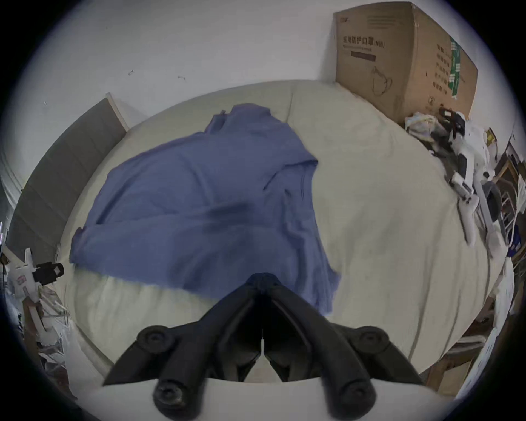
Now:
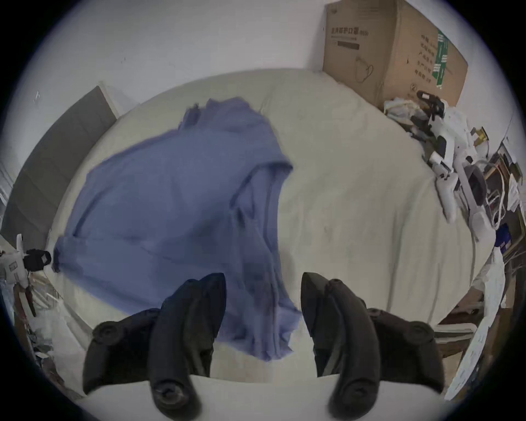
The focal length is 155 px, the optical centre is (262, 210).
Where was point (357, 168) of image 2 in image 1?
[392, 200]
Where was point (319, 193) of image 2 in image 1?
[360, 234]
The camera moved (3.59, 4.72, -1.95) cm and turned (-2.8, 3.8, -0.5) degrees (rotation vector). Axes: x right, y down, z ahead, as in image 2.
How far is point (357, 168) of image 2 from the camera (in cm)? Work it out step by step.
In image 1: (392, 200)
Lens distortion: too large to triangulate
Depth ≈ 22.5 cm
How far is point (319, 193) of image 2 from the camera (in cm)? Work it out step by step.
In image 1: (360, 234)
Lens distortion: too large to triangulate
Depth ≈ 20.4 cm
